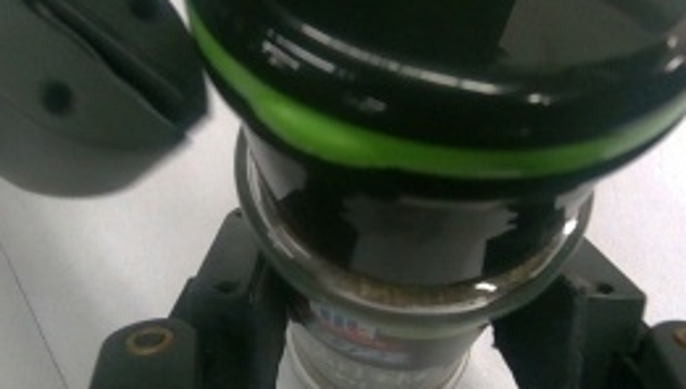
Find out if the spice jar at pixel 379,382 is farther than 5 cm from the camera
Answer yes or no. Yes.
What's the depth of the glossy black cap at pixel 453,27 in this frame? Approximately 3.2 cm.
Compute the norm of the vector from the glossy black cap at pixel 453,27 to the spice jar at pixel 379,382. Approximately 6.5 cm.
